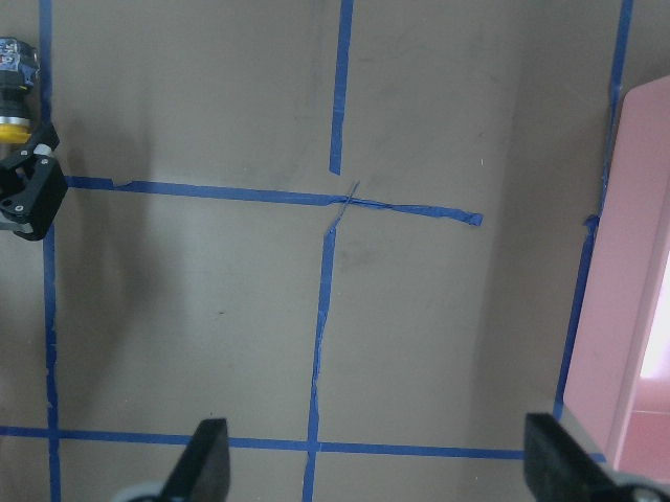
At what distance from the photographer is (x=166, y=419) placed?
45.5 centimetres

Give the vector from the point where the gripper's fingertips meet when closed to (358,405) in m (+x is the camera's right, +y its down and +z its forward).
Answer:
(0.009, 0.086, 0.300)

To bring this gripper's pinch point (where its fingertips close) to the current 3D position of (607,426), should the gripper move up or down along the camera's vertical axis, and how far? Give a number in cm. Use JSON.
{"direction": "down", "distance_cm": 8.0}

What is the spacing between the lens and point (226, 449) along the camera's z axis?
14.4cm

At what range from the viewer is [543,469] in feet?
0.433

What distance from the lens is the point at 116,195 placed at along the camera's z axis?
0.417 m

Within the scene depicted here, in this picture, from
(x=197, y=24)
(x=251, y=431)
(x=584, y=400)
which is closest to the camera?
(x=197, y=24)

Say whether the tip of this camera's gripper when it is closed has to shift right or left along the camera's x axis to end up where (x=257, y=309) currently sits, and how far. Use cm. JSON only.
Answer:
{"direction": "left", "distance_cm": 8.4}

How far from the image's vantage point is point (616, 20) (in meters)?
0.407

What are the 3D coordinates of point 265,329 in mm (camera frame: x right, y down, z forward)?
(-65, 70, 443)

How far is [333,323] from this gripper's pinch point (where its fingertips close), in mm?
285

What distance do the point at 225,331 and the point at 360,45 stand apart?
0.274m

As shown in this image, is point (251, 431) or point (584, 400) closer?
point (584, 400)

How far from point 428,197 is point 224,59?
20.8 cm

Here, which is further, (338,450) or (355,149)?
(338,450)

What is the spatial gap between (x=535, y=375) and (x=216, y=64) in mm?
402

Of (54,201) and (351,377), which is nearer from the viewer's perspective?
(54,201)

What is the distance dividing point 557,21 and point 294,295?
12.74 inches

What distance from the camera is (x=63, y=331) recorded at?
43.6 cm

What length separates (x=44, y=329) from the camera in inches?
17.14

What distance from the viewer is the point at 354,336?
44.8 centimetres

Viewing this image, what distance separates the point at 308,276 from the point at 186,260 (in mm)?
108

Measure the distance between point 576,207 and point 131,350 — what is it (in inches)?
16.61

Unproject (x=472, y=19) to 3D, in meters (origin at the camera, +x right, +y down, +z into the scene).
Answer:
(0.113, -0.194, 0.402)

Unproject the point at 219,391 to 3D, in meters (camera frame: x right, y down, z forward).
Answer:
(-0.109, 0.129, 0.452)

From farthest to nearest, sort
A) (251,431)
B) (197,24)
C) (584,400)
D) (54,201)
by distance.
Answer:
(251,431)
(584,400)
(197,24)
(54,201)

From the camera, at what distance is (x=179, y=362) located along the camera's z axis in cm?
44.6
